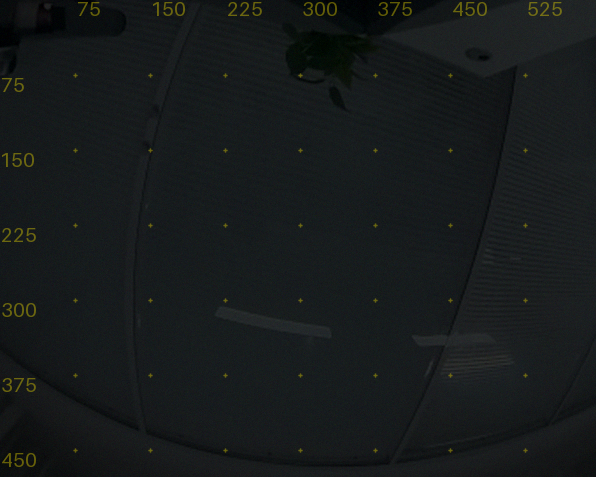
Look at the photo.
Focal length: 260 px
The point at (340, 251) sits 80.6 cm from the camera.
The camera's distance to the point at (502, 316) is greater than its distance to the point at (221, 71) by 21.1 cm.
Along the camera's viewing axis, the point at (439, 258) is 80.3 cm out.
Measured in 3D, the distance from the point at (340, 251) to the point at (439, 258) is 32.9 cm.
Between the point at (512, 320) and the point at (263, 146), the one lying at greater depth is the point at (512, 320).
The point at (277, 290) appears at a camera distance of 85.1 cm.
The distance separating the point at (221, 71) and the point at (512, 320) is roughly 139.2 cm.
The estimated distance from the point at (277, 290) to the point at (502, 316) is 86.1 cm.
